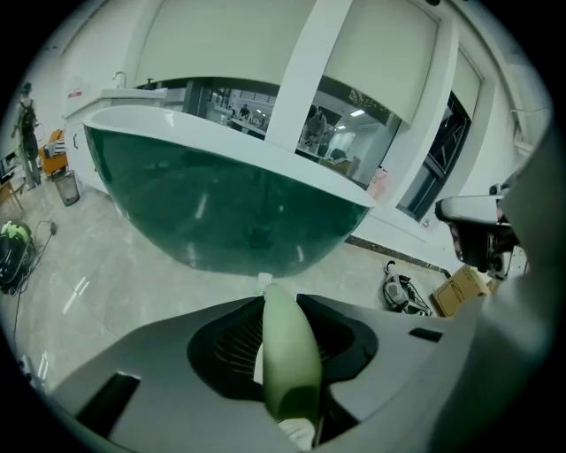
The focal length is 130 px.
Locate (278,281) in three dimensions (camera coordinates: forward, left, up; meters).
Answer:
(0.664, 0.024, -0.286)

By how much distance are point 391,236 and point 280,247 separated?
1209mm

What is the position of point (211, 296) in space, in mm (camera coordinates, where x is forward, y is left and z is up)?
(508, 312, -308)

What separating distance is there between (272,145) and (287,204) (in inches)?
23.77

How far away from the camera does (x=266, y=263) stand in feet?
1.631

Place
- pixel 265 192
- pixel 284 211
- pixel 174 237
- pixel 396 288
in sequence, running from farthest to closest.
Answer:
pixel 396 288 > pixel 174 237 > pixel 284 211 > pixel 265 192

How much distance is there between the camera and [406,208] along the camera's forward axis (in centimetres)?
129.6

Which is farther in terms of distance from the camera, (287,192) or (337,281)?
(337,281)

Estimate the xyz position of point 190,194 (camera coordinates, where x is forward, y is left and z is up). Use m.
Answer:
(0.269, 0.213, 0.075)

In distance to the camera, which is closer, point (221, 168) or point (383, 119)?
point (221, 168)

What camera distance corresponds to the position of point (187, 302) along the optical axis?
451mm

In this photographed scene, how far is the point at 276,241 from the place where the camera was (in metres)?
0.402

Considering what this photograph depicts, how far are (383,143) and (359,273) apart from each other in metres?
1.178

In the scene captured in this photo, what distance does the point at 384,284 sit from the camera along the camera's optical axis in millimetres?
833

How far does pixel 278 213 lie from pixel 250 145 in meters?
0.623

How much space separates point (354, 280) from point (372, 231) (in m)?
0.507

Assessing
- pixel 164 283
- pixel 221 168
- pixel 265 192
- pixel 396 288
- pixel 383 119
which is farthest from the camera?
pixel 383 119

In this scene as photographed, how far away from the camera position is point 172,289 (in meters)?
0.459

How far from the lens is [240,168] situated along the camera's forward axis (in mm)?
243

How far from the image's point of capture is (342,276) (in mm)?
814

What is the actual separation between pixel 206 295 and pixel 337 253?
905mm

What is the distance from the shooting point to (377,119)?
33.00 inches

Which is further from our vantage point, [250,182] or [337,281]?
[337,281]
